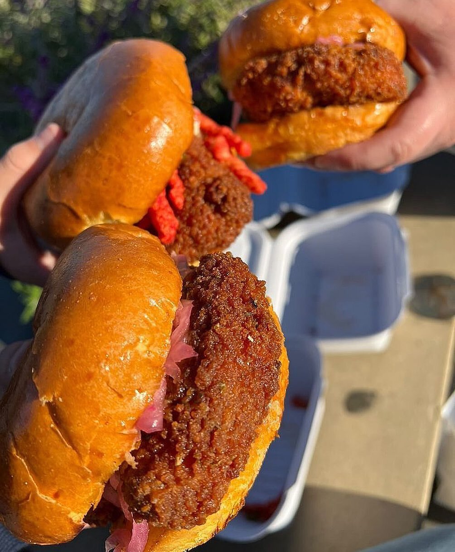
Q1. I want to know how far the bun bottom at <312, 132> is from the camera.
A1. 41.1 cm.

